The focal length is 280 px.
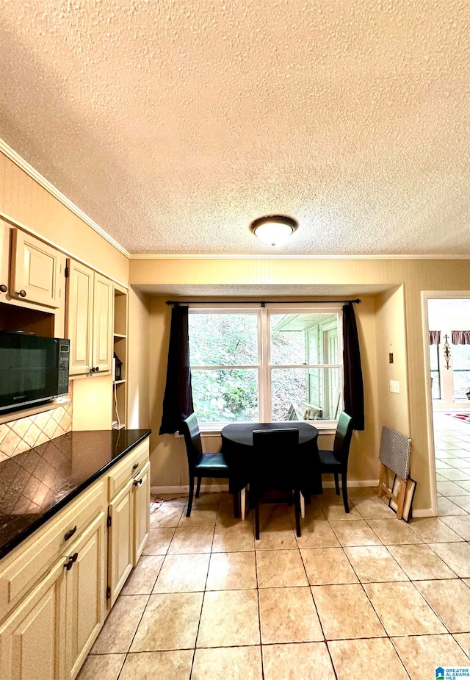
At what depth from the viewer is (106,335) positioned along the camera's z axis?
7.39 ft

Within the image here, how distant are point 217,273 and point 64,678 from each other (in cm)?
268

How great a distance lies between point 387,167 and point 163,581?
9.62 ft

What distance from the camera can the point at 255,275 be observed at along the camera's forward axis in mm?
2812

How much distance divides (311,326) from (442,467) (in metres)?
2.78

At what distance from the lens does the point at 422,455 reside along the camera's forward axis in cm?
272

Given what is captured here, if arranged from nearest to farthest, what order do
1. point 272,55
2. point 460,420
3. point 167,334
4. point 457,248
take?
point 272,55 → point 457,248 → point 167,334 → point 460,420

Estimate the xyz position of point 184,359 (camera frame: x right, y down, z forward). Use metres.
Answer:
(-0.59, 0.23, 3.28)

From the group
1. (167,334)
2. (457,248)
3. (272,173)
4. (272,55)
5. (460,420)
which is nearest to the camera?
(272,55)

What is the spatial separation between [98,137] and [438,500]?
4.17m

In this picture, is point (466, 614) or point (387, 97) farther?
point (466, 614)

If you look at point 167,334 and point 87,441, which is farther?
point 167,334

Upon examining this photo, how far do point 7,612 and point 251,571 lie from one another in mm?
1621

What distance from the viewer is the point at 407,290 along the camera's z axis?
2.82 metres

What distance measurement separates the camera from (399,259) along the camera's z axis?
2834 millimetres

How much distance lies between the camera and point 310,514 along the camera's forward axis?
2742 mm

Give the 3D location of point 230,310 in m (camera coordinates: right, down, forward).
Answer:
(-0.05, -0.36, 3.46)

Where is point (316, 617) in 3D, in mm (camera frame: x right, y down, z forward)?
(480, 1638, 1664)

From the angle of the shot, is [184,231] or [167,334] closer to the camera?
[184,231]

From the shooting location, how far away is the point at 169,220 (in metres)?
2.04

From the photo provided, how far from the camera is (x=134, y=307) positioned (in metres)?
2.88

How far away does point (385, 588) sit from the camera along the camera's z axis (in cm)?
187

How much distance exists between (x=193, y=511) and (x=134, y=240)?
8.71 feet
